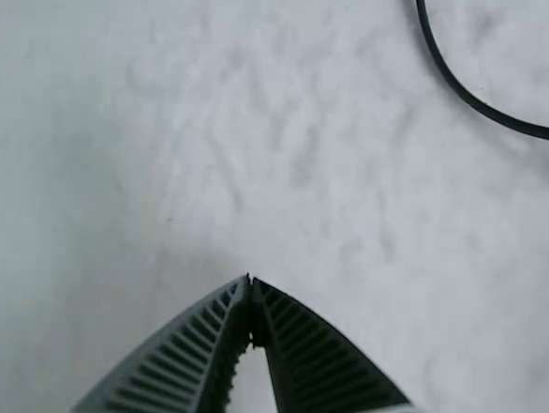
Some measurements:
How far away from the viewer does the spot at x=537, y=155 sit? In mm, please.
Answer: 141 millimeters
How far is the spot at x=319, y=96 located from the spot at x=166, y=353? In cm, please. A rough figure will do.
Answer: 10 centimeters
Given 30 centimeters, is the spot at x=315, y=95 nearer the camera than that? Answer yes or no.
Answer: yes
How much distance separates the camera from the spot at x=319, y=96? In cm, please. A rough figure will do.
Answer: 15 centimeters
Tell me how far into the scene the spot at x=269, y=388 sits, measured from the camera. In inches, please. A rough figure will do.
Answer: 5 inches
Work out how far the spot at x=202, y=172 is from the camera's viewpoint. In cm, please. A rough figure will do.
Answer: 15 centimeters
